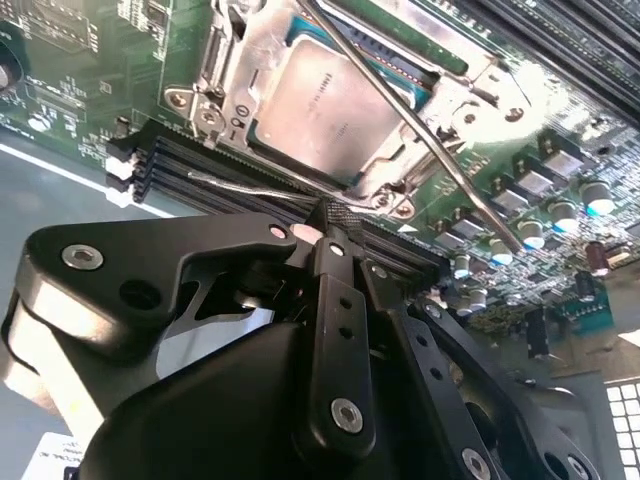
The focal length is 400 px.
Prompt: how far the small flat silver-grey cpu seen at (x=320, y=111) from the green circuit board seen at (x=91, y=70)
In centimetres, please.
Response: 8

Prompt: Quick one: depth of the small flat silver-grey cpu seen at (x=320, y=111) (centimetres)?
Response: 12

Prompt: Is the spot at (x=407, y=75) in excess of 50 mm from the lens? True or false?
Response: true

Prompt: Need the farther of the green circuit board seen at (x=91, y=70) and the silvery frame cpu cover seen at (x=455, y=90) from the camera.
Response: green circuit board

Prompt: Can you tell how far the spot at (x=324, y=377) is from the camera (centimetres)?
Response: 7

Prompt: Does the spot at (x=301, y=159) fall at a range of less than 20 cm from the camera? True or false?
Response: true

